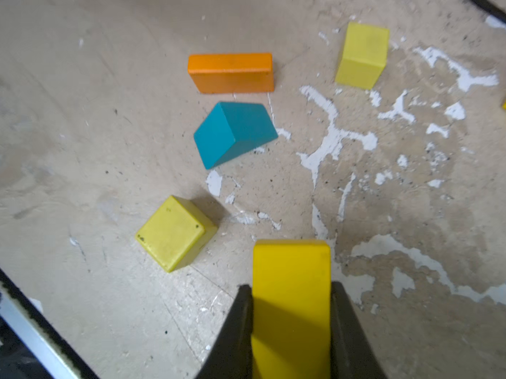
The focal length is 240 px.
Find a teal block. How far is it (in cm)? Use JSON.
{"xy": [236, 128], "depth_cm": 15.9}
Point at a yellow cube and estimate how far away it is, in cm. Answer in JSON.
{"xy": [179, 229], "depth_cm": 13.9}
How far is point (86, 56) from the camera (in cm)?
20.1
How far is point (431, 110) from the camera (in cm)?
19.0
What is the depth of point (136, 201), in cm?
17.2
